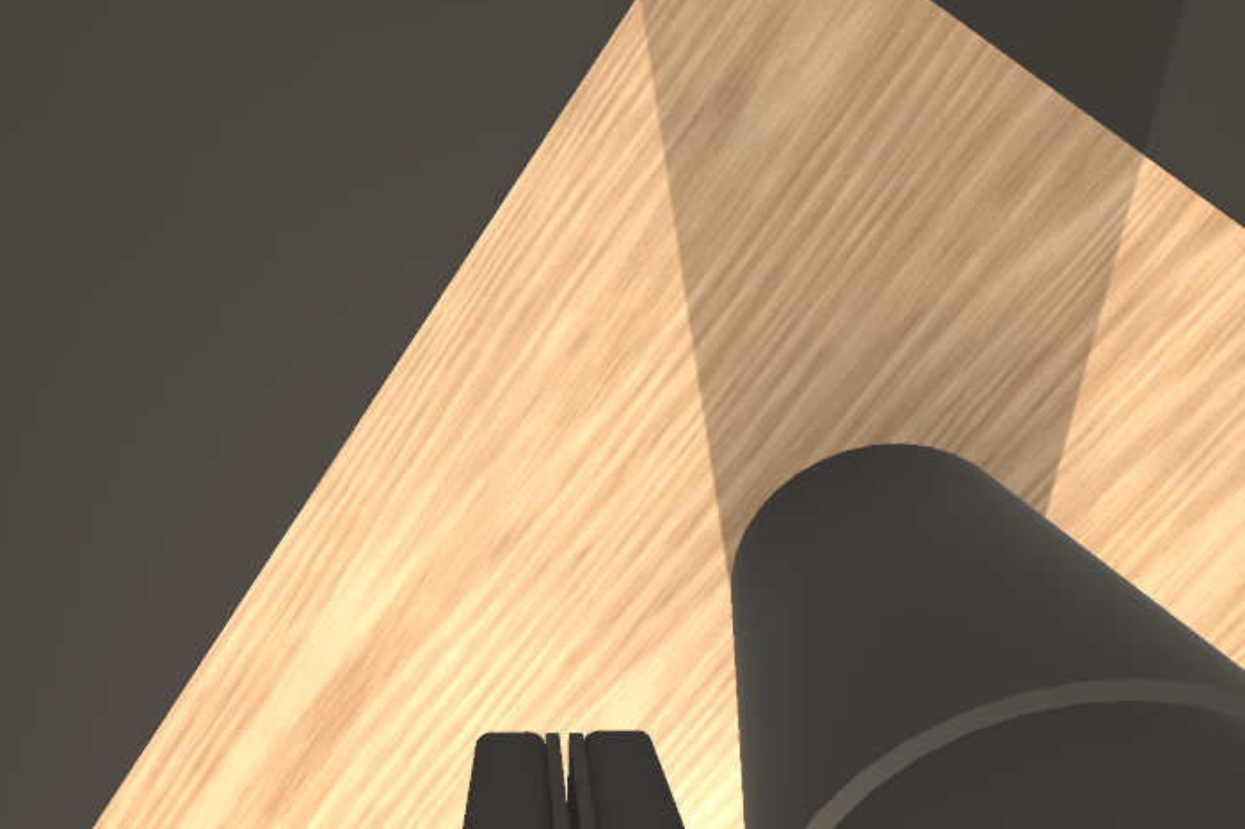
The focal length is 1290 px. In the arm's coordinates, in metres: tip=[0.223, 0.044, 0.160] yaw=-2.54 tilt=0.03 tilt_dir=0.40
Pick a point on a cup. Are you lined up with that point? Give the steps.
Cup: at (957, 639)
Going straight down, the gripper lands at: (540, 424)
Error right in the picture ~ 0.051 m
Error up in the picture ~ 0.004 m
Picture right, in the arm's axes = (cos(yaw), sin(yaw)) = (cos(-2.54), sin(-2.54)) = (-0.824, -0.566)
Picture up, in the arm's axes = (-sin(yaw), cos(yaw)) = (0.566, -0.824)
Move = error right * picture right + error up * picture up = 0.051 * (-0.824, -0.566) + 0.004 * (0.566, -0.824) = (-0.040, -0.032) m
New position = tip + move = (0.223, 0.044) + (-0.040, -0.032) = (0.183, 0.012) m
Length of the move = sqrt((-0.040)**2 + (-0.032)**2) = 0.051 m
Lined up (within 0.02 m)? 0.051 >= 0.02, so no
